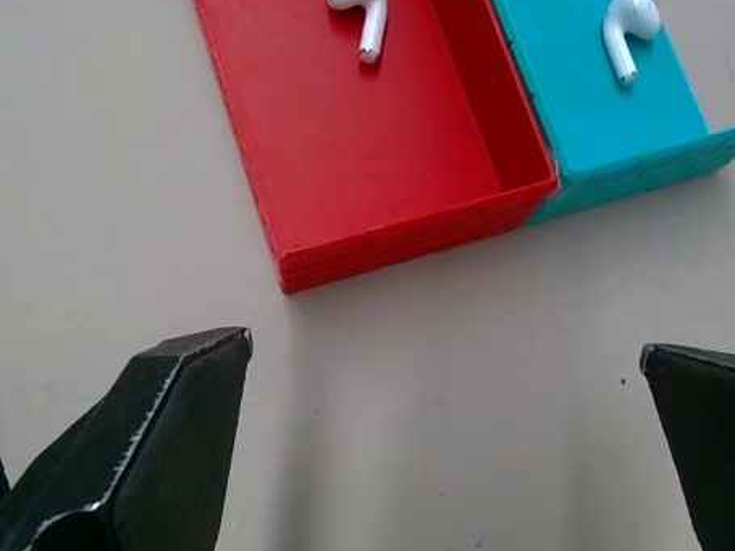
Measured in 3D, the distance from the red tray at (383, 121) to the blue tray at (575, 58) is 5.9 cm.
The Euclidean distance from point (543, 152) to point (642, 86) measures 5.0 cm.
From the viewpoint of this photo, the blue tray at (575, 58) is 18.5 cm away.
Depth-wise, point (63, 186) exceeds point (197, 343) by 9.1 cm.
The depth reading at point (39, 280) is 17.1 cm.
